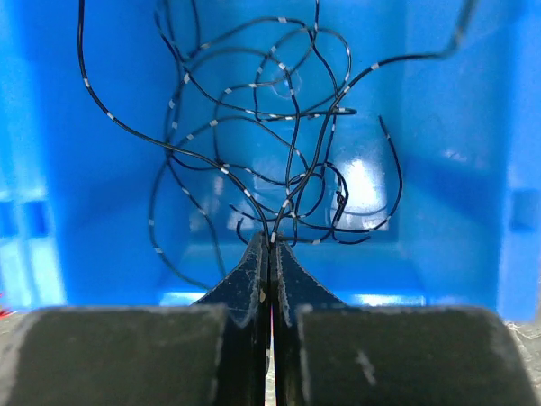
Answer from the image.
Who is nearer to the camera, the spot at pixel (454, 319) or the spot at pixel (241, 111)? Tell me briefly.
=> Should be the spot at pixel (454, 319).
Who is nearer to the camera, the spot at pixel (199, 281) or the spot at pixel (479, 261)? Tell me briefly.
=> Should be the spot at pixel (479, 261).
Who is nearer to the camera, the spot at pixel (63, 220) or the spot at pixel (509, 156)? Tell me briefly.
=> Should be the spot at pixel (509, 156).
Tell me the distance from the camera to the spot at pixel (357, 145). Tell me briefly.
=> 195 millimetres or so.
Length of the straight line joining the spot at pixel (199, 281) and the spot at pixel (454, 319)? Tell me briefly.
=> Around 161 millimetres, point to point.
How far apart, point to point, are the spot at pixel (357, 145) and the spot at pixel (241, 111)? Tell me briefly.
=> 68 millimetres
